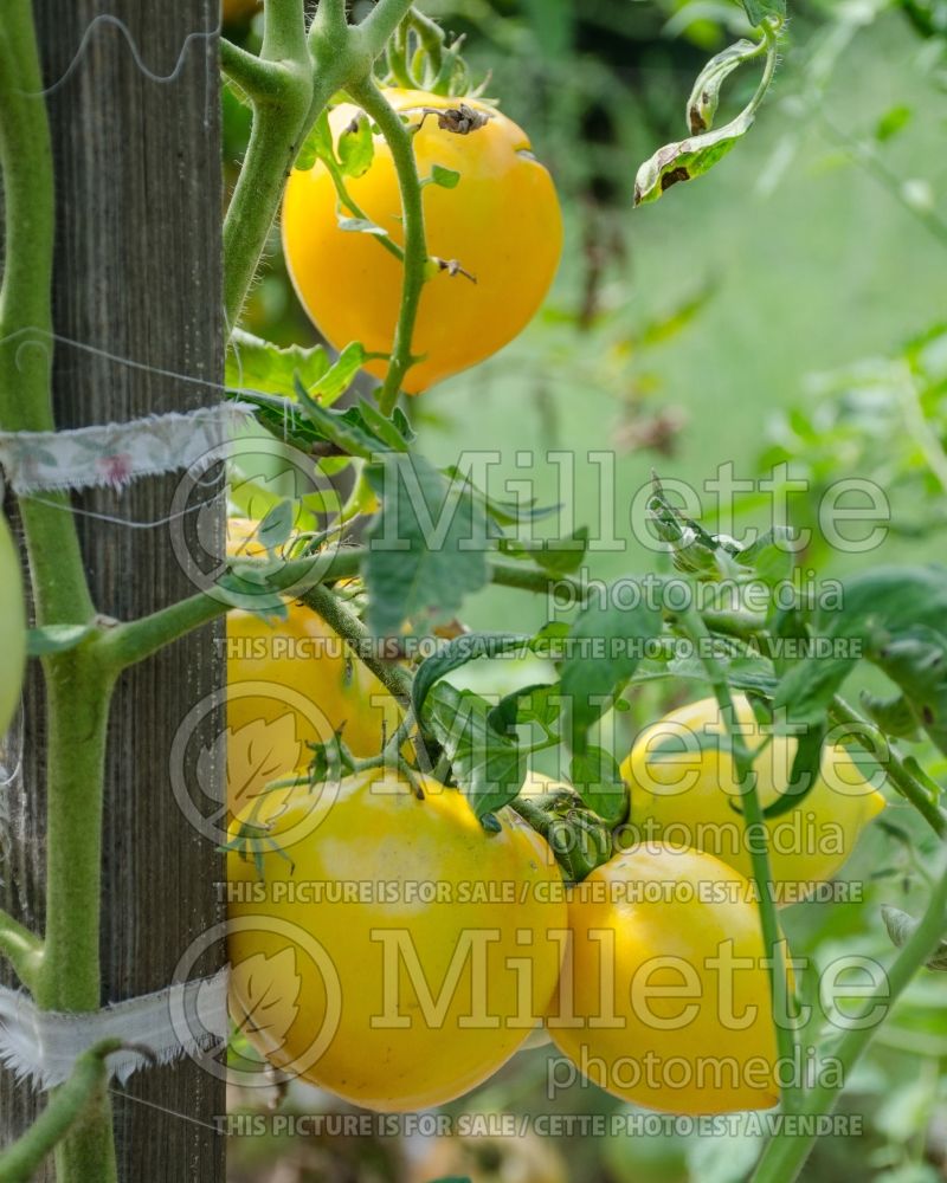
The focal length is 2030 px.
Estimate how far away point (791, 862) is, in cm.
51.4
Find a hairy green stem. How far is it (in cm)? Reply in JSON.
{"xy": [755, 851], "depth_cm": 42.7}
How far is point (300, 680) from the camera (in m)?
0.503
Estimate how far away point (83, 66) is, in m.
0.433
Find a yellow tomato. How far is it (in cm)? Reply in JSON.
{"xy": [391, 939], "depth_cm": 45.9}
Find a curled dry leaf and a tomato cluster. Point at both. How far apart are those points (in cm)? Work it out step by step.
Curled dry leaf: pixel (687, 159), depth ≈ 48.9 cm
Tomato cluster: pixel (497, 913), depth ≈ 46.3 cm
Difference in the image plane ≈ 18.4 cm
Depth difference = 48.9 - 46.3 = 2.6 cm
Total distance = √(difference in the image plane² + depth difference²) = √(18.4² + 2.6²) = 18.6 cm
